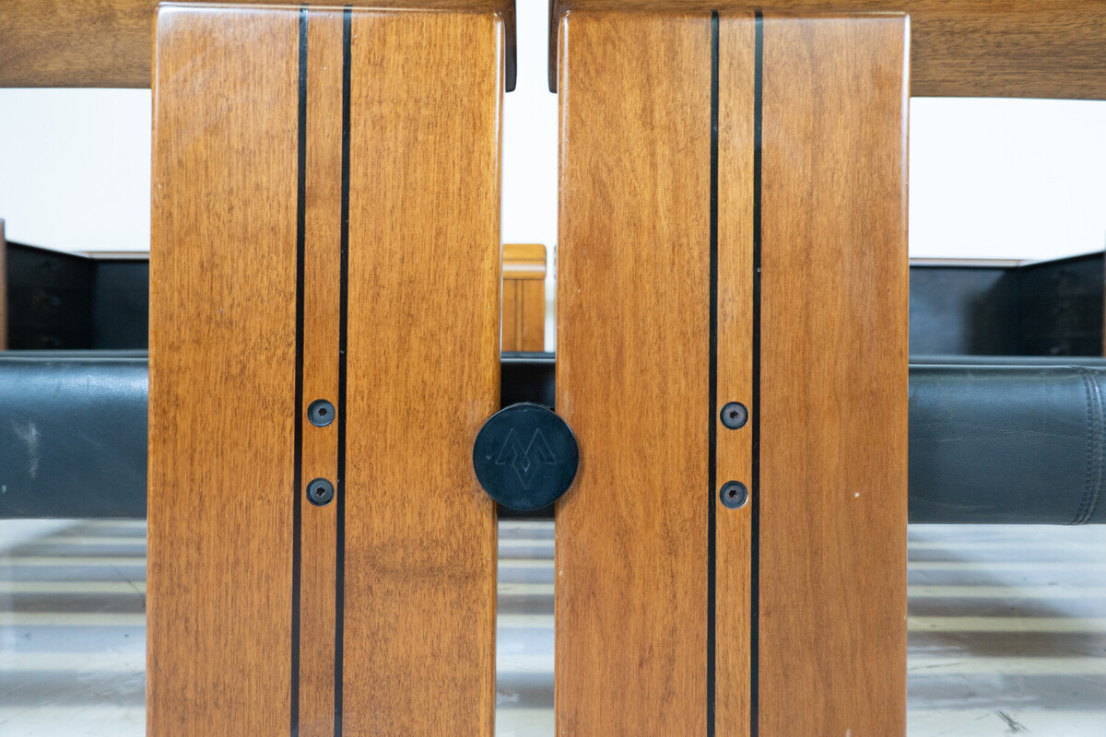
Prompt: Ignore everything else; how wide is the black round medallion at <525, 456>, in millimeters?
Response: I'd put it at 45 mm.

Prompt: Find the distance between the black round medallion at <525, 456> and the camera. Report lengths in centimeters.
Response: About 30.8 cm from the camera.

